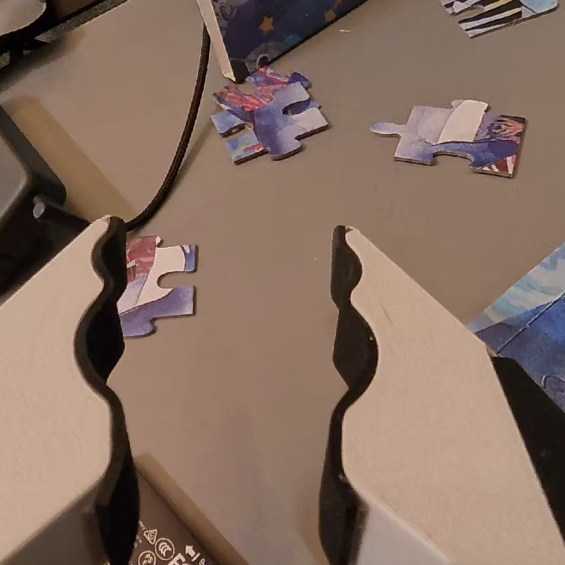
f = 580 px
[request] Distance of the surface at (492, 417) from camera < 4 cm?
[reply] no
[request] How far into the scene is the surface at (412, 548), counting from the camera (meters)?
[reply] 0.067 m
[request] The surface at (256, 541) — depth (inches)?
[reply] 6.8 in
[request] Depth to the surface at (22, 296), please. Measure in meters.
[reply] 0.101 m
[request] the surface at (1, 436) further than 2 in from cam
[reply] yes
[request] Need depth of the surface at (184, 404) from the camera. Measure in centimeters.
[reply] 20.1 cm
